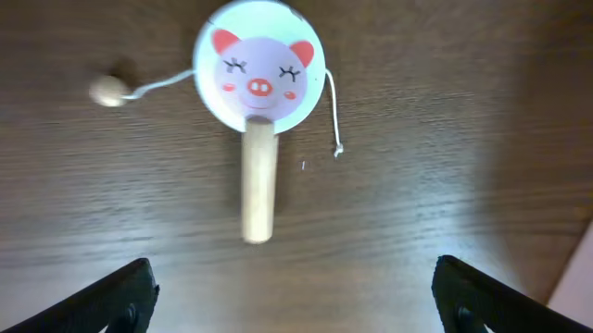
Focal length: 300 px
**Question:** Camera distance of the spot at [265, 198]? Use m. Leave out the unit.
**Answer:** 0.147

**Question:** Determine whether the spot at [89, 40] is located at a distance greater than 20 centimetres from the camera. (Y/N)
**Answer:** N

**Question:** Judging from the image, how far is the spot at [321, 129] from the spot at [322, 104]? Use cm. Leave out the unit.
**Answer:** 1.2

